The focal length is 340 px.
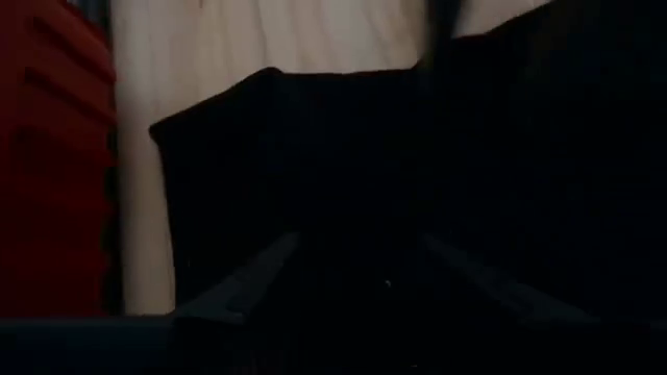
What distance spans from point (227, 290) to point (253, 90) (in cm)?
21.5

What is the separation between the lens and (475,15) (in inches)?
10.39

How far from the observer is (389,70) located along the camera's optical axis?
0.817 feet

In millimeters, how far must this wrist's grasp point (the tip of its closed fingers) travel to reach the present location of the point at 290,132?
158

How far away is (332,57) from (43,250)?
0.723 ft

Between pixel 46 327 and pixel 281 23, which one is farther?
pixel 281 23

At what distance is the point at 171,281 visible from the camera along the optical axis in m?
0.232

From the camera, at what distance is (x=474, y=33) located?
0.851 feet

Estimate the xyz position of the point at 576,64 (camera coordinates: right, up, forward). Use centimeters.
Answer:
(16.2, 8.5, 22.4)

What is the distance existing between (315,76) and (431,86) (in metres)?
0.086

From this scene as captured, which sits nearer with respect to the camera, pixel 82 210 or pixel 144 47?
pixel 82 210

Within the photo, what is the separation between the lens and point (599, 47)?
0.225m

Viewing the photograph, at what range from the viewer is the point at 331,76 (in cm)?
25.3

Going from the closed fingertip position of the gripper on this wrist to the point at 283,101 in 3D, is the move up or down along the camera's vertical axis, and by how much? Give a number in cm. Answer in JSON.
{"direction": "up", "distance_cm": 8.6}

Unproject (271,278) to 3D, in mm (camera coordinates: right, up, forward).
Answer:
(-14, -19, 72)

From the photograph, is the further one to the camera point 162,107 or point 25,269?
point 162,107

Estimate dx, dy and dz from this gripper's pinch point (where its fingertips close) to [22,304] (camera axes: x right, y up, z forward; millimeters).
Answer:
(-149, -31, 39)

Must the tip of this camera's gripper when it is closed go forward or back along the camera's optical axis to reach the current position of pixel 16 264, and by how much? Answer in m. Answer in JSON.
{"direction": "forward", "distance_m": 0.039}

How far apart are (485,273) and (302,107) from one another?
0.198 metres

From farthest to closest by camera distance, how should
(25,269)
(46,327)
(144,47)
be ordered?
(144,47)
(25,269)
(46,327)

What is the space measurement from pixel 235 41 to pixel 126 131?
114mm

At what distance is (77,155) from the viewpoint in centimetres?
19.3

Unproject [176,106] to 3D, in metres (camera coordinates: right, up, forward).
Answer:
(-0.128, 0.067, 0.269)

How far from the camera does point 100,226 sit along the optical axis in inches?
7.91

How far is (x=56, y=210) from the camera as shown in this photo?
0.172 metres

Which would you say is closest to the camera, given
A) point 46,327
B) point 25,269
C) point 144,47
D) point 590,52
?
point 46,327

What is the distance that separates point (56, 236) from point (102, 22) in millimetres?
224
